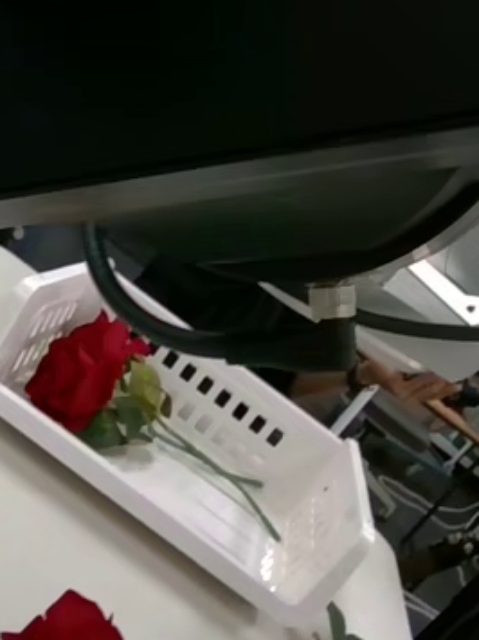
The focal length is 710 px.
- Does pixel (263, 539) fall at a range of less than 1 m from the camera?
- yes
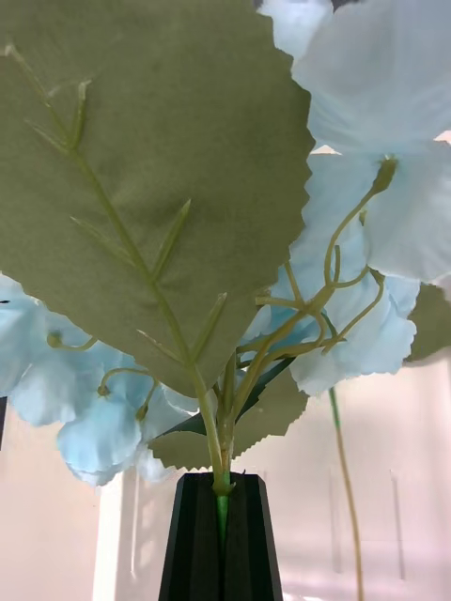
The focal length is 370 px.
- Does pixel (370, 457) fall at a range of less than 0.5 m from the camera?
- yes
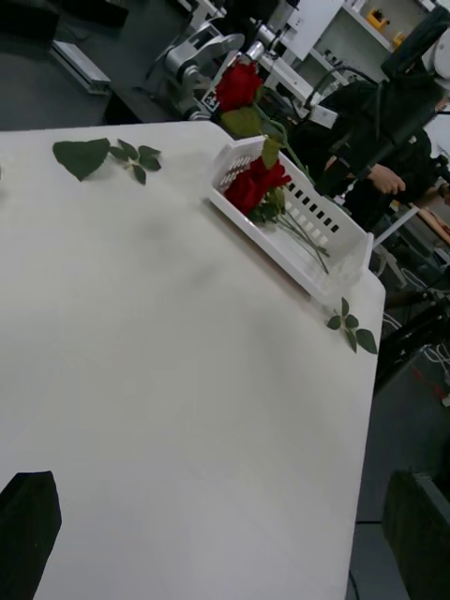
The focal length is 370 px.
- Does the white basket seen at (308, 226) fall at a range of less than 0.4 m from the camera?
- no
